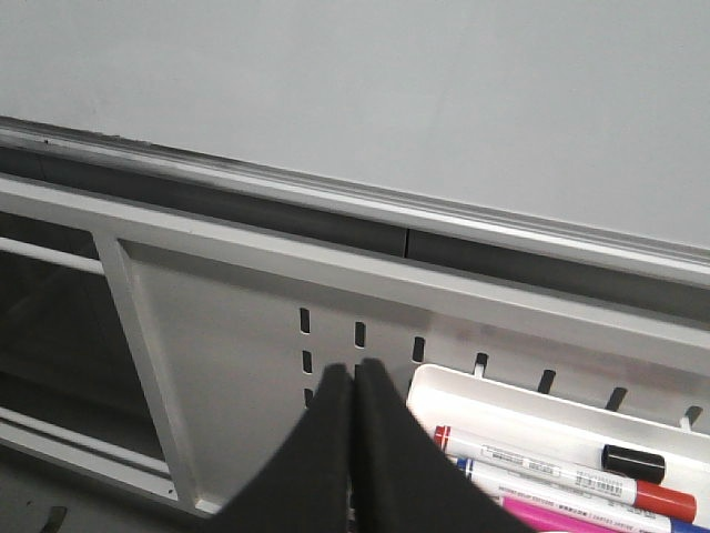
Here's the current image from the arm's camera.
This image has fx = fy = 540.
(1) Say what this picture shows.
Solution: The picture shows a white tray of coloured markers attached to a grey metal frame below a large pale panel, with a dark gripper in the foreground.
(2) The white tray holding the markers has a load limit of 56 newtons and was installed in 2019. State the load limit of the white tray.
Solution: The load limit of the white tray is 56 newtons.
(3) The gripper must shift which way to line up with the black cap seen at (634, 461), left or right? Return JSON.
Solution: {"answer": "right"}
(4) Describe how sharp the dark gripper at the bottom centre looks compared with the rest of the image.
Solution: The dark gripper looks blurry, while the things behind it are in clearer focus.
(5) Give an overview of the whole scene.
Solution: A large pale grey panel fills the top of the view, with a metal frame running beneath it. At the lower right, a white tray hangs from a slotted metal sheet and holds several colourful markers and a small black cylindrical piece. A dark, blurred gripper points up from the bottom centre.
